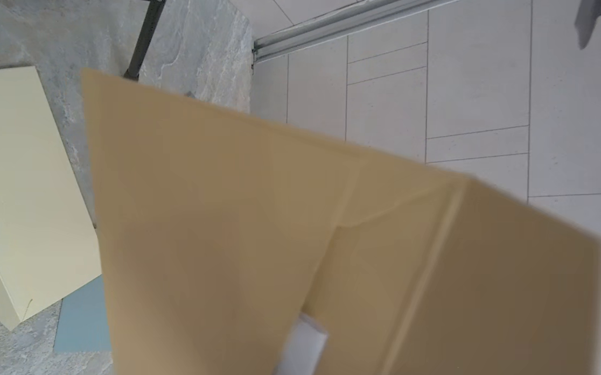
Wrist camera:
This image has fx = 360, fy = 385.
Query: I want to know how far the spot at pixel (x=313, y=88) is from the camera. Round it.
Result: Close to 75 centimetres.
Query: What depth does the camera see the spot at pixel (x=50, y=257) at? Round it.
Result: Approximately 34 centimetres.
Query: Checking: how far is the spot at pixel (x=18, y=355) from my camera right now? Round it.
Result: About 30 centimetres.
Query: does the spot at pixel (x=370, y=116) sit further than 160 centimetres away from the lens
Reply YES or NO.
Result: NO
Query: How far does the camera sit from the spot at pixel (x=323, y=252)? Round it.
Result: Maybe 8 centimetres.
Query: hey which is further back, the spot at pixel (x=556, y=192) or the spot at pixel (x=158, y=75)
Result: It's the spot at pixel (x=556, y=192).
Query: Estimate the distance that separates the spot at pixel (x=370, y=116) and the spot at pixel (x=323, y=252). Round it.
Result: Roughly 64 centimetres in a straight line.
